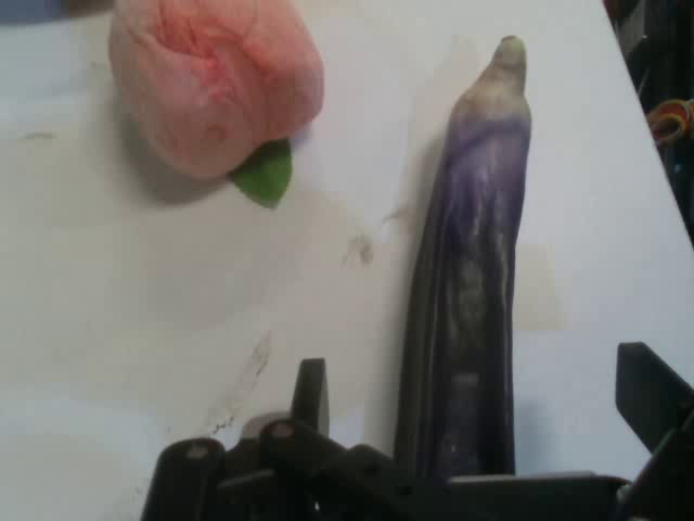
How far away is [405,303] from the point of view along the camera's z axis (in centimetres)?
24.7

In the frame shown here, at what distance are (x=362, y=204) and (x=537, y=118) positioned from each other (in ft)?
0.27

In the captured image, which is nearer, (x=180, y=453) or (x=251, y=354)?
(x=180, y=453)

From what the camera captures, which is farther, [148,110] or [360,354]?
[360,354]

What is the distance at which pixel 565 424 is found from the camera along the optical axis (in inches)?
9.42

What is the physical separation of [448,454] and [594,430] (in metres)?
0.06

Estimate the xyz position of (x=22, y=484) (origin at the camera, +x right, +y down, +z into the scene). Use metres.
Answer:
(-0.110, 0.076, 0.223)

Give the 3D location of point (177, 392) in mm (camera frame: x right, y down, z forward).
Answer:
(-60, 47, 233)

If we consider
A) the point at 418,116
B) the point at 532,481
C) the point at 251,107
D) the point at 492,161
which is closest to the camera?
the point at 532,481

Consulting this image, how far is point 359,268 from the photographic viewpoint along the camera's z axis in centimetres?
24.9

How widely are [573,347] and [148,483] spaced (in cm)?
15.9

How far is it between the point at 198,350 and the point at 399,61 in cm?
14.1

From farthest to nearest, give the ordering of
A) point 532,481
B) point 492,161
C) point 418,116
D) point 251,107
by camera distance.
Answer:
point 418,116 > point 492,161 > point 251,107 > point 532,481

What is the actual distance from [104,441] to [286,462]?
0.13 meters

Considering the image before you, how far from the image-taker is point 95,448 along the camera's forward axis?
22.7cm

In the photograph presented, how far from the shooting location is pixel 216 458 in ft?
0.39

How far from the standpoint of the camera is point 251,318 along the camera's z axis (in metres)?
0.24

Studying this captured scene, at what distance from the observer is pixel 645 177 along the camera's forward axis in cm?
26.6

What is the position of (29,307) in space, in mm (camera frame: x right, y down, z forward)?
(-114, 17, 237)

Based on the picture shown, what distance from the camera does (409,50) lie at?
272 millimetres

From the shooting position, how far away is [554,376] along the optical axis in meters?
0.24

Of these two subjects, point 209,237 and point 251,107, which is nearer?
point 251,107

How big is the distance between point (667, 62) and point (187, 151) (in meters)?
0.48
